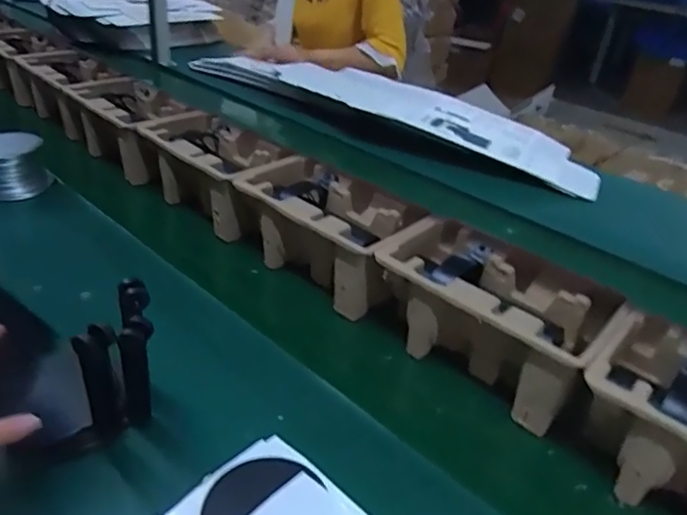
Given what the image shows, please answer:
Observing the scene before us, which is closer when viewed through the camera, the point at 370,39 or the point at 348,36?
the point at 370,39

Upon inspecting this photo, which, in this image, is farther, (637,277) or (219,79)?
(219,79)

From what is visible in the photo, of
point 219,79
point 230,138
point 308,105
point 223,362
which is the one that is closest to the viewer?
point 223,362

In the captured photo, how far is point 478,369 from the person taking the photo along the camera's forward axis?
59.2 cm

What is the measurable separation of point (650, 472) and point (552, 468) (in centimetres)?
8.6

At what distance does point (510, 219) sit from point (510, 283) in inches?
18.05

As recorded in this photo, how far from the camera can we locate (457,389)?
58.4 cm

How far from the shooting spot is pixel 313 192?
28.20 inches

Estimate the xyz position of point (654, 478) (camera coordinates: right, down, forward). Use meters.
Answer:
(0.247, 0.176, 0.461)

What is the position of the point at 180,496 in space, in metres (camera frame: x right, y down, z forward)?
(-0.124, 0.180, 0.427)

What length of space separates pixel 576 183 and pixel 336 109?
0.51 metres

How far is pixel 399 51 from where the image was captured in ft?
4.75

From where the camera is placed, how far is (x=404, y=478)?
0.50 m

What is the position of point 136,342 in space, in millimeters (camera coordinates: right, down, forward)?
(-163, 67, 437)

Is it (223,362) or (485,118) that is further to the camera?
(485,118)

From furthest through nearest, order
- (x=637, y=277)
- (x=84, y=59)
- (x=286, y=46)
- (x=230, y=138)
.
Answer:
1. (x=286, y=46)
2. (x=84, y=59)
3. (x=637, y=277)
4. (x=230, y=138)

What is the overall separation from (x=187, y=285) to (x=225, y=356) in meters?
0.13

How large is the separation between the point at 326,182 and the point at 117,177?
1.298 feet

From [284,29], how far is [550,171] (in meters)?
0.88

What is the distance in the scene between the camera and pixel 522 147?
3.675 feet

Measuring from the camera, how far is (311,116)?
49.71 inches

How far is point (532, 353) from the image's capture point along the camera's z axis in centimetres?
50.6

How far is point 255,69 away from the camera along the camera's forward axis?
1.37 m
